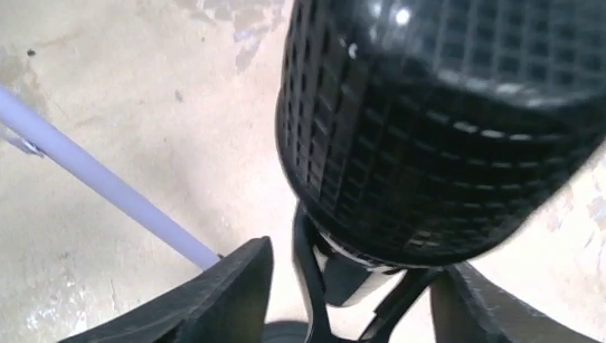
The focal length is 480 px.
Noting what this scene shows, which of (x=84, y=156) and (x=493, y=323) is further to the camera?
(x=84, y=156)

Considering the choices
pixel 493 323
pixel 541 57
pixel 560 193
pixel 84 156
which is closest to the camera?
pixel 541 57

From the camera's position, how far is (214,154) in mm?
391

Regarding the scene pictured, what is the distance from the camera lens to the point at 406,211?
0.076m

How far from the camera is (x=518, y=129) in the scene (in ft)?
0.188

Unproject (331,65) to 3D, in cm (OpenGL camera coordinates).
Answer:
(0.4, 1.4, -6.4)

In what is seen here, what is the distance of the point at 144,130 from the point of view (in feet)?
1.305

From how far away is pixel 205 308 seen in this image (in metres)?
0.094

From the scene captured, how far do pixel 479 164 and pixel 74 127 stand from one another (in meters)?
0.391

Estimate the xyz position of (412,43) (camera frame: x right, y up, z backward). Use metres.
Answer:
(0.013, 0.016, -0.057)

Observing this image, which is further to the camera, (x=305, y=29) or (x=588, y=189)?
(x=588, y=189)

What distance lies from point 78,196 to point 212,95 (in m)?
0.124

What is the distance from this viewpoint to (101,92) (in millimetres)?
409

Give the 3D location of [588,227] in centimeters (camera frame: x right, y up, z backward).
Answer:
(23.6, -4.7, -36.9)

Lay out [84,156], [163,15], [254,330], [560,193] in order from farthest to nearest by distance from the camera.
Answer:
[163,15] → [560,193] → [84,156] → [254,330]

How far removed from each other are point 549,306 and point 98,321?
12.87 inches

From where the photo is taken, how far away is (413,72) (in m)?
0.057

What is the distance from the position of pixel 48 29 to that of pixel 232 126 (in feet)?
0.571

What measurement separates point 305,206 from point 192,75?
343 mm

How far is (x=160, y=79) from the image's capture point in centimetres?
41.3

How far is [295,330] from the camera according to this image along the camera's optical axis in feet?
1.114

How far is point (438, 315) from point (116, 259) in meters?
0.293

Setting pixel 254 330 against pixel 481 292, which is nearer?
pixel 481 292
